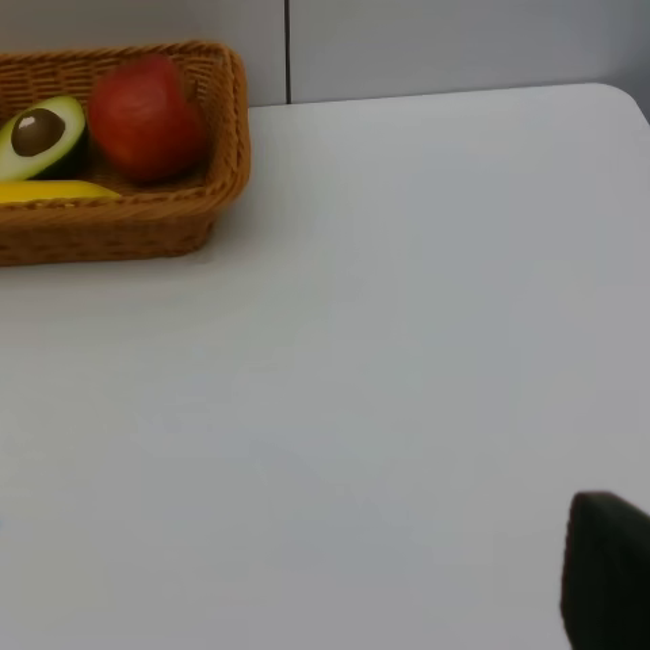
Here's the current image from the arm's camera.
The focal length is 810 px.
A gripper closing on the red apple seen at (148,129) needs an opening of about 0.071 m.
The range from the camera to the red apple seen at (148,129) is 0.533 m.
